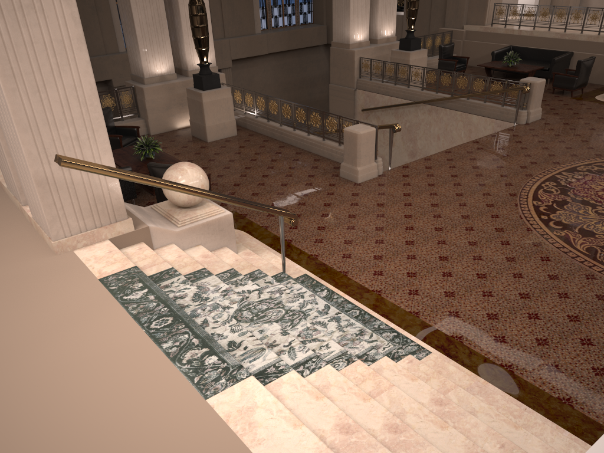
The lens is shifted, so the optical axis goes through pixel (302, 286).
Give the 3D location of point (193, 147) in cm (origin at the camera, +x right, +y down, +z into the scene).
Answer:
(-214, -274, 1029)

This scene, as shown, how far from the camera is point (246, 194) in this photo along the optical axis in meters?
8.17

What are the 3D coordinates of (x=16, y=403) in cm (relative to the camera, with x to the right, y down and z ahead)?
(-171, 70, 311)

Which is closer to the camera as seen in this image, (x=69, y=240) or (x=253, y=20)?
(x=69, y=240)

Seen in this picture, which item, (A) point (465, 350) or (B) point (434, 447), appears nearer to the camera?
(B) point (434, 447)

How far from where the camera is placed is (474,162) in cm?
900

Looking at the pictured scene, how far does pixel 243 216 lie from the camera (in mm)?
7488

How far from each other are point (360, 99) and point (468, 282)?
31.9 feet

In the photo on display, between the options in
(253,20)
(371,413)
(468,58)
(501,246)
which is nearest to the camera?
(371,413)

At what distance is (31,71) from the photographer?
3.99 metres

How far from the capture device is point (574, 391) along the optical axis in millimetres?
4343

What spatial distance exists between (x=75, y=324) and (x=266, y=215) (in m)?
4.10

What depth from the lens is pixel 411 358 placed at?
432 cm

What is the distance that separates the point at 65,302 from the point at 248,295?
1511 millimetres

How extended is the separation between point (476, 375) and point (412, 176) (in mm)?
4779

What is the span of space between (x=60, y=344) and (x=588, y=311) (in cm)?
488

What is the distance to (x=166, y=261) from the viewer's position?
5047 millimetres

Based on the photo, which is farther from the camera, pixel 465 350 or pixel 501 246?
pixel 501 246

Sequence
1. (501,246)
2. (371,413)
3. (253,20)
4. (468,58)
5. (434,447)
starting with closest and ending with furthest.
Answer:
(434,447) < (371,413) < (501,246) < (468,58) < (253,20)

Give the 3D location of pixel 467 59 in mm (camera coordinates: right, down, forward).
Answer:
(4698, -6425, 14756)

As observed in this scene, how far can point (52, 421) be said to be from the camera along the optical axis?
2.98 metres

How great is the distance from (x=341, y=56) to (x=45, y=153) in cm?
1148

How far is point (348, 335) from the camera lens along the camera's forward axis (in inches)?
172
